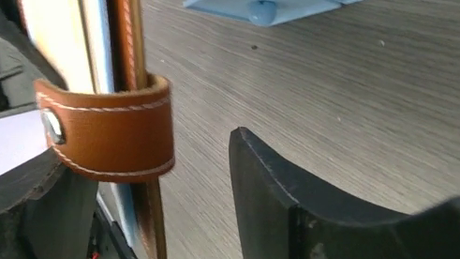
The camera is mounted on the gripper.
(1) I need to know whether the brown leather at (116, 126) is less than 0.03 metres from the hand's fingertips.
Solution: no
